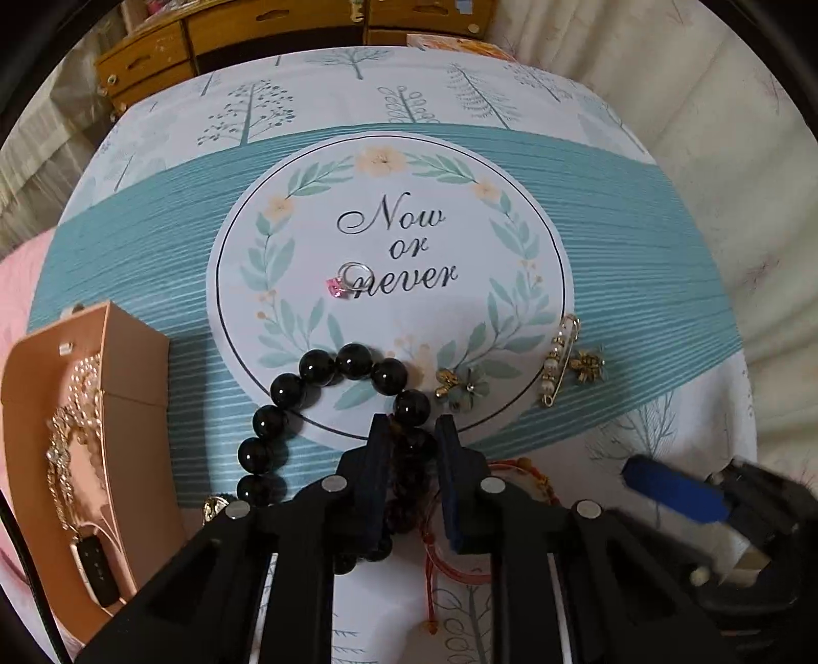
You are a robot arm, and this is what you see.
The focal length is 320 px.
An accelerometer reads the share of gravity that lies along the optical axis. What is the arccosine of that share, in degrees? 21 deg
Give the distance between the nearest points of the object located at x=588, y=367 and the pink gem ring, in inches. 3.6 inches
